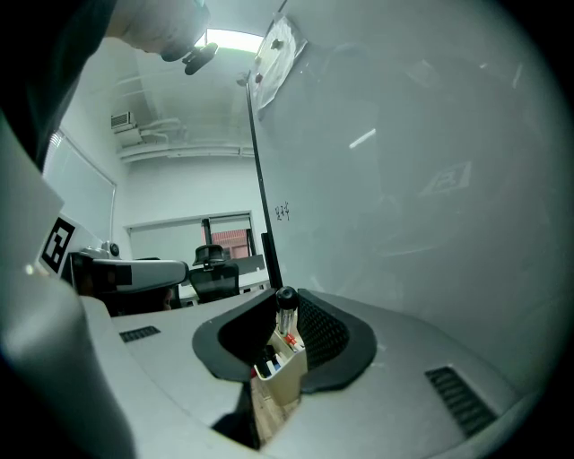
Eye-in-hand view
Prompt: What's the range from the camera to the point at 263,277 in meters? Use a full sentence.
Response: The point at 263,277 is at a depth of 1.84 m.

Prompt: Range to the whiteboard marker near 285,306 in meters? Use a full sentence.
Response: The camera sees the whiteboard marker near 285,306 at a depth of 0.10 m.

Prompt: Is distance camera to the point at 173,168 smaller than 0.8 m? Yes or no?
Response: no

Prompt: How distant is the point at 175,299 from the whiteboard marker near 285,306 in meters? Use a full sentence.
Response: The 3D distance between the whiteboard marker near 285,306 and the point at 175,299 comes to 1.44 m.

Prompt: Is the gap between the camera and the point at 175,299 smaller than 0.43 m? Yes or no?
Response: no

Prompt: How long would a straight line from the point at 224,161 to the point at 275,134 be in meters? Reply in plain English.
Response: Straight-line distance, the point at 224,161 to the point at 275,134: 2.59 m.

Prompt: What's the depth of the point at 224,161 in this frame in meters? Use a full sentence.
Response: In this image, the depth of the point at 224,161 is roughly 2.27 m.

